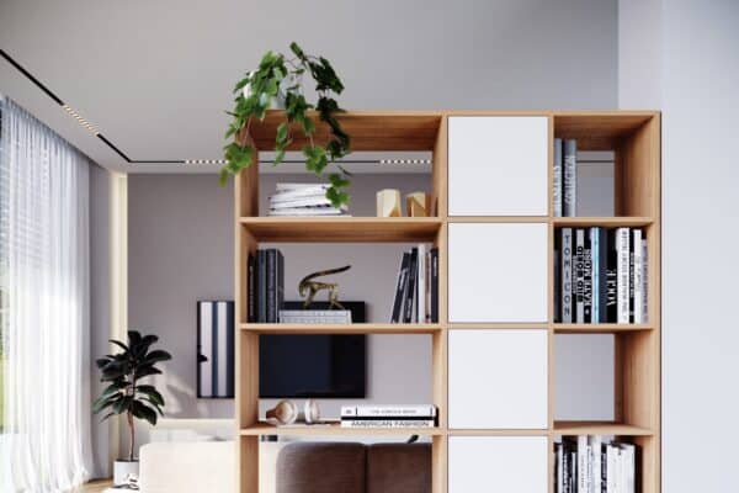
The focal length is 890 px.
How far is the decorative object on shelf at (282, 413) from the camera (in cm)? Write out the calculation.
Endpoints: (265, 412), (299, 412)
Physical span ~ 11.0 cm
Span in pixels = 299 - 265 = 34 px
Depth = focal length * physical span / span in pixels = 890 * 11.0 / 34 = 287.9 cm
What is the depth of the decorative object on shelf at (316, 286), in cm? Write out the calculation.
Endpoints: (304, 307), (351, 265)
Physical span ~ 22.7 cm
Span in pixels = sqrt((351 - 304)**2 + (307 - 265)**2) = 63 px
Depth = focal length * physical span / span in pixels = 890 * 22.7 / 63 = 320.7 cm
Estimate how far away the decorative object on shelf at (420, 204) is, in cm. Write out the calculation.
Endpoints: (406, 204), (431, 204)
Physical span ~ 8.5 cm
Span in pixels = 431 - 406 = 25 px
Depth = focal length * physical span / span in pixels = 890 * 8.5 / 25 = 302.6 cm
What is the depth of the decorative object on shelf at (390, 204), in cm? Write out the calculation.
Endpoints: (389, 188), (389, 217)
Physical span ~ 9.4 cm
Span in pixels = 217 - 188 = 29 px
Depth = focal length * physical span / span in pixels = 890 * 9.4 / 29 = 288.5 cm
